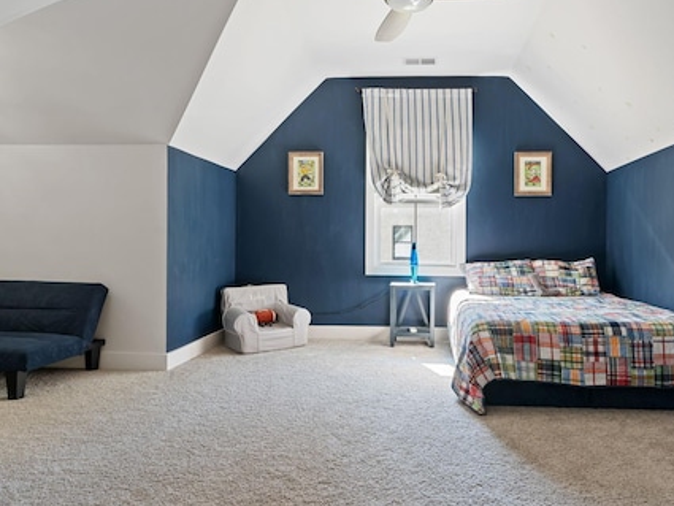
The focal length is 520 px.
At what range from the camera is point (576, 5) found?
3251 mm

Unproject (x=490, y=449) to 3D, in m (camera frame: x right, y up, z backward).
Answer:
(0.79, -1.01, -2.59)

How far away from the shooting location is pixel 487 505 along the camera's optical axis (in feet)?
6.69

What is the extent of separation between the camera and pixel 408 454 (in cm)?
255

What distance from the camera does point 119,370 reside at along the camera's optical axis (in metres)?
4.35

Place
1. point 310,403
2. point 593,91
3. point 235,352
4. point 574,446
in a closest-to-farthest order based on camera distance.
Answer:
point 574,446 < point 310,403 < point 593,91 < point 235,352

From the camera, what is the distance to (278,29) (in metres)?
4.07

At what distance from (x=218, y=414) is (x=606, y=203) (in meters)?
4.25

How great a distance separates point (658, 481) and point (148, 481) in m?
2.25

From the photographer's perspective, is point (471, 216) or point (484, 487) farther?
point (471, 216)

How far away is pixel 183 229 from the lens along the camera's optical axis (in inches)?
180

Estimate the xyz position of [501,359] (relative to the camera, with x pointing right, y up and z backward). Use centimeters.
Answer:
(104, -67, -316)

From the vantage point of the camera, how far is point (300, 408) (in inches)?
130

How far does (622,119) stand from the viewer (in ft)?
13.2

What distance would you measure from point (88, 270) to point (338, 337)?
243 cm

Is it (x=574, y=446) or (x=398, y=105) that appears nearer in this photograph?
(x=574, y=446)

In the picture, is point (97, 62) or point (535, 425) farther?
point (97, 62)

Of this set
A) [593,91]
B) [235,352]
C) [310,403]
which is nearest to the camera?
[310,403]

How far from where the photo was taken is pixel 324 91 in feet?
18.2

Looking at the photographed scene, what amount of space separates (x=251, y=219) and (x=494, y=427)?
364 cm

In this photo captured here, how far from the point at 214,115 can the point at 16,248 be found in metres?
1.94

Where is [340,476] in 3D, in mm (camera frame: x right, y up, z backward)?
(23, -998, -2337)

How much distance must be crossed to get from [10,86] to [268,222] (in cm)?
252
